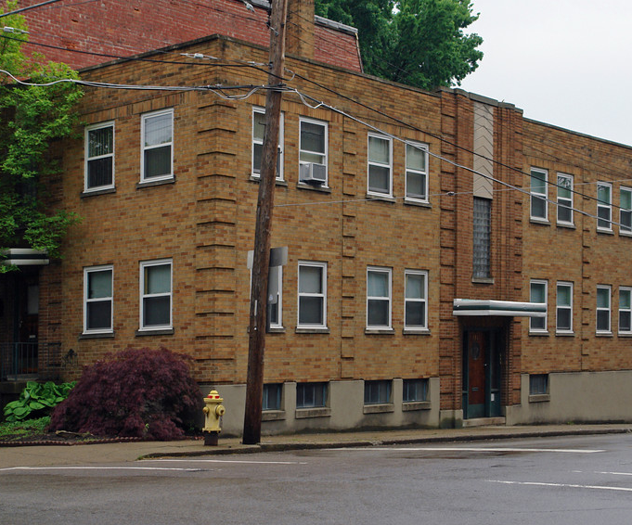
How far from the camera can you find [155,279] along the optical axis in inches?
903

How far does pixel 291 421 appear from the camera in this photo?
23.1 metres

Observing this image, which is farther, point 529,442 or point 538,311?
point 538,311

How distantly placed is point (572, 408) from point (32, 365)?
51.2 feet

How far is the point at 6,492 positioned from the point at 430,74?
37568mm

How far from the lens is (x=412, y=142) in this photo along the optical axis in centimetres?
2650

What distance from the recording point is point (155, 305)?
2289cm

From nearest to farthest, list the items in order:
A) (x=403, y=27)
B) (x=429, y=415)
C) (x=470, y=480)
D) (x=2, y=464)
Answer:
1. (x=470, y=480)
2. (x=2, y=464)
3. (x=429, y=415)
4. (x=403, y=27)

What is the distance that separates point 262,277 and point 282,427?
496cm

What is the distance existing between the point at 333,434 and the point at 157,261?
216 inches

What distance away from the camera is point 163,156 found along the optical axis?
22.9 meters

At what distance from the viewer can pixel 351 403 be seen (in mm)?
24412

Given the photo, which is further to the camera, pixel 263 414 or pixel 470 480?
pixel 263 414

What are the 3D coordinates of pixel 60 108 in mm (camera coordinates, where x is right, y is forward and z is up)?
(-5738, 23669, 3453)

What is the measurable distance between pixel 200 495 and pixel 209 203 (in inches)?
417

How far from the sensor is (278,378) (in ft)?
74.8

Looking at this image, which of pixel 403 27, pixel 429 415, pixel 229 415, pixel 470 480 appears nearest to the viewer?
pixel 470 480

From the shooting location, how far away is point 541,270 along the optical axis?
30203 mm

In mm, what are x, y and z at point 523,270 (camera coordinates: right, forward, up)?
(5819, 29518, -220)

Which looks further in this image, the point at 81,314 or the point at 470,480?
the point at 81,314

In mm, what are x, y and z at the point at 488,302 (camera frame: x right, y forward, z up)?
(4420, 27028, -1033)

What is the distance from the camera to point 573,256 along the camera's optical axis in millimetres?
31437

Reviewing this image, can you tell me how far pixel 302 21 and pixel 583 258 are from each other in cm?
1129
